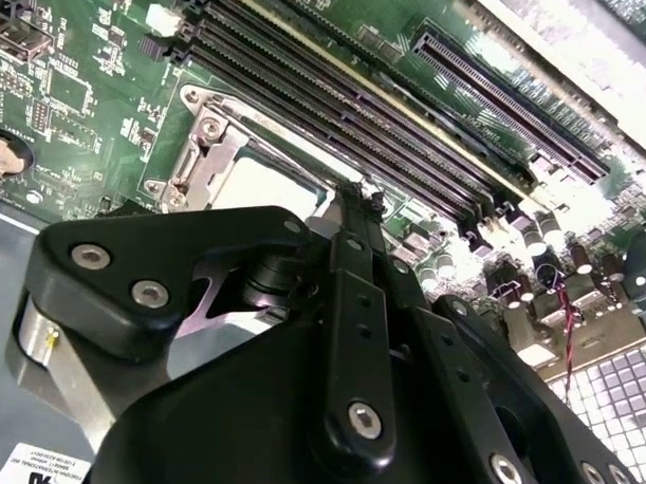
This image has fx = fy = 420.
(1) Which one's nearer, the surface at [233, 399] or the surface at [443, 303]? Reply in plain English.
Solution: Of the surface at [233, 399] and the surface at [443, 303], the one in front from the camera's view is the surface at [233, 399].
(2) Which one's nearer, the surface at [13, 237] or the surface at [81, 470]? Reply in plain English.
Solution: Of the surface at [13, 237] and the surface at [81, 470], the one in front from the camera's view is the surface at [81, 470].
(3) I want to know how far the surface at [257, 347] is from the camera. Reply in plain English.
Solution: The range from the camera to the surface at [257, 347] is 7.6 cm.
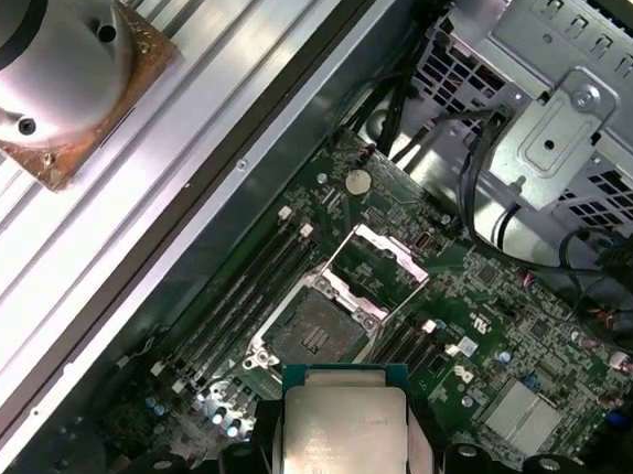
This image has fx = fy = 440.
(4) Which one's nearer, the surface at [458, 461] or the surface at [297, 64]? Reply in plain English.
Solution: Of the surface at [458, 461] and the surface at [297, 64], the one in front from the camera's view is the surface at [458, 461].
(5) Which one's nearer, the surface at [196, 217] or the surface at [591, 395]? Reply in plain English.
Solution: Of the surface at [196, 217] and the surface at [591, 395], the one in front from the camera's view is the surface at [196, 217].
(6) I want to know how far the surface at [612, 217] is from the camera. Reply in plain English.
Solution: The range from the camera to the surface at [612, 217] is 31.3 cm.
